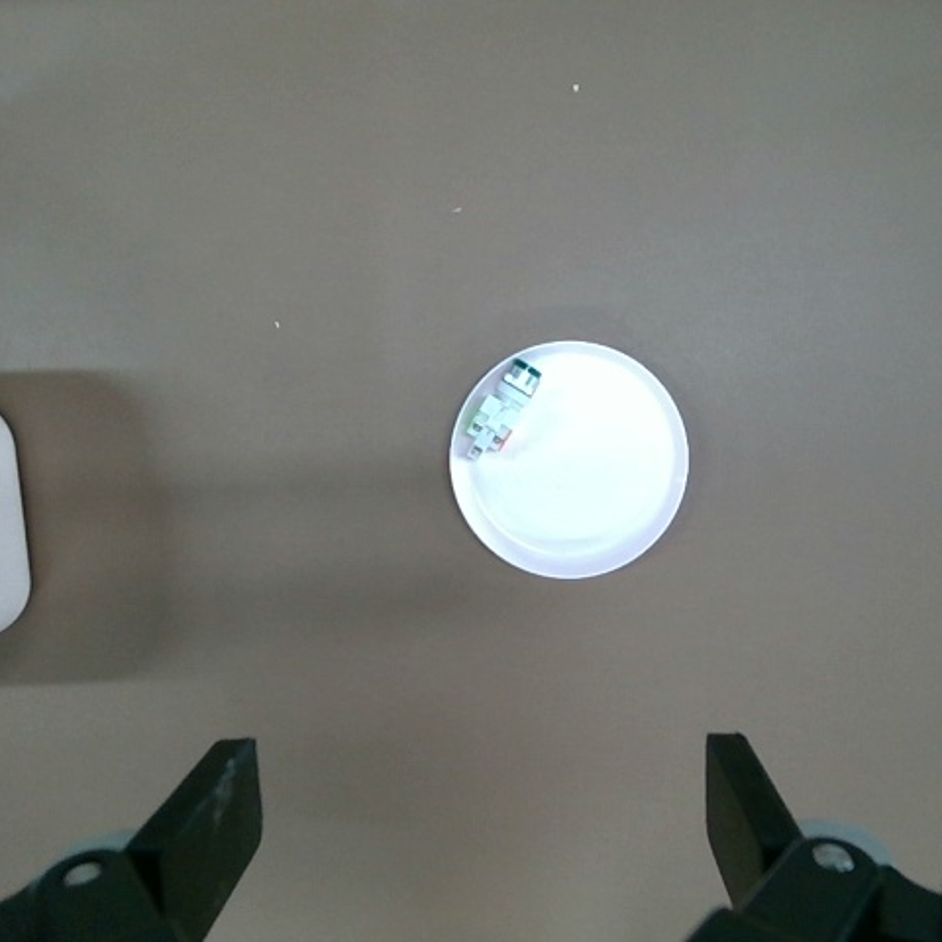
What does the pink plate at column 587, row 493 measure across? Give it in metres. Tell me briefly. Somewhere near 0.183 meters.
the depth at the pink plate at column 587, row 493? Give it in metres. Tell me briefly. I'd say 0.605 meters.
